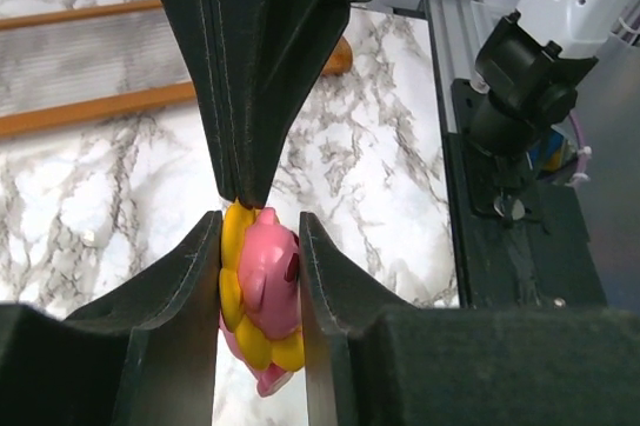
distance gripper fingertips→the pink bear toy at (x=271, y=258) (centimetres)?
2.1 centimetres.
